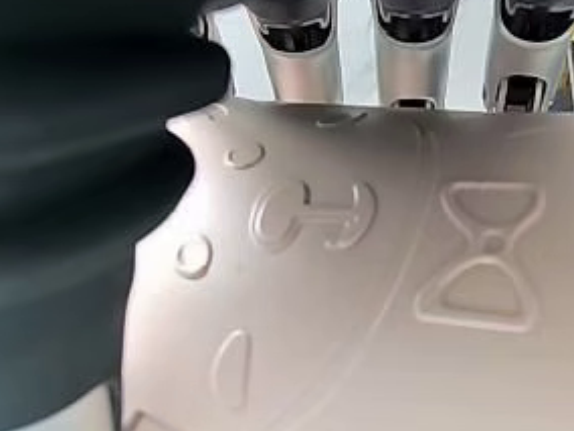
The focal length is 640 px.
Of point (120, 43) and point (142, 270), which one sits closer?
point (120, 43)

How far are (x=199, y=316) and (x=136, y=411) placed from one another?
1.6cm

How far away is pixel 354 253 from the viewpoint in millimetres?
93

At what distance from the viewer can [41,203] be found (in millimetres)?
57

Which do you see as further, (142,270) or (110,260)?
(142,270)

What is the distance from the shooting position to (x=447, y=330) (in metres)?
0.083

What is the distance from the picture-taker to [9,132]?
0.170 feet

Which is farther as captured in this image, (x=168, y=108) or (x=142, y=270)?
(x=142, y=270)

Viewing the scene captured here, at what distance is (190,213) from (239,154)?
1.2 centimetres

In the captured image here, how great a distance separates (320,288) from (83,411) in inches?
1.36

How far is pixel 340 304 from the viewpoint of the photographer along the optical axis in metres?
0.091

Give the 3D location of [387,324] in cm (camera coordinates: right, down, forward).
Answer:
(1.4, 1.5, 8.7)

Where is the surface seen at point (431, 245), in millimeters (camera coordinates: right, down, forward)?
(21, 4, 90)

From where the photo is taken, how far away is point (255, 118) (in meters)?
0.108

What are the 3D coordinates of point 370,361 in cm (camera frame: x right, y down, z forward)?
(1.1, 2.0, 8.5)

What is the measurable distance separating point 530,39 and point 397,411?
8.0cm

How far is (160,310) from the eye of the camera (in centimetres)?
9.9

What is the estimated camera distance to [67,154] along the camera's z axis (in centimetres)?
5.5

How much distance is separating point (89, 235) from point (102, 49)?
0.63 inches

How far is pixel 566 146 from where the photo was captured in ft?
0.301

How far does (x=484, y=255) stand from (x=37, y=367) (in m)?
0.056
